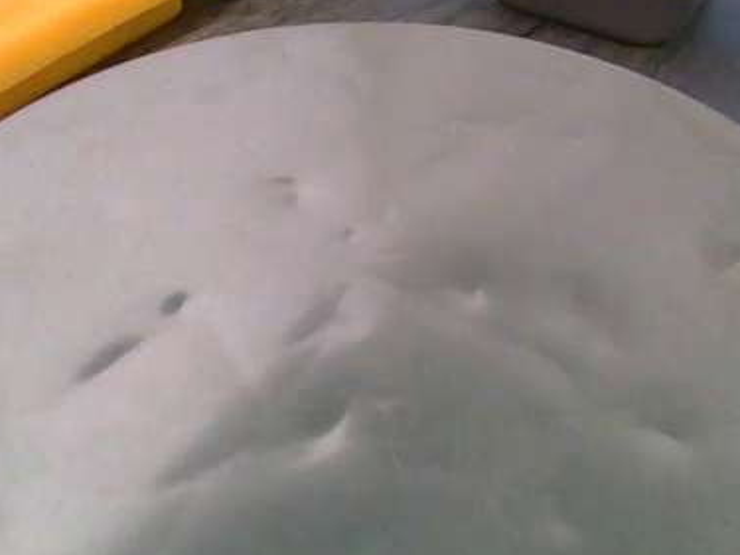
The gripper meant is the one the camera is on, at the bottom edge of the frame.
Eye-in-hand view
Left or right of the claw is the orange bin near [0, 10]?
It's left for the orange bin near [0, 10].

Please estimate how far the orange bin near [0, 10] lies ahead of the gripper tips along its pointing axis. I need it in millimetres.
Around 91 millimetres to go.

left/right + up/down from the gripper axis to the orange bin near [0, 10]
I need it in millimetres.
It's 72 millimetres to the left and 54 millimetres up in the gripper's frame.

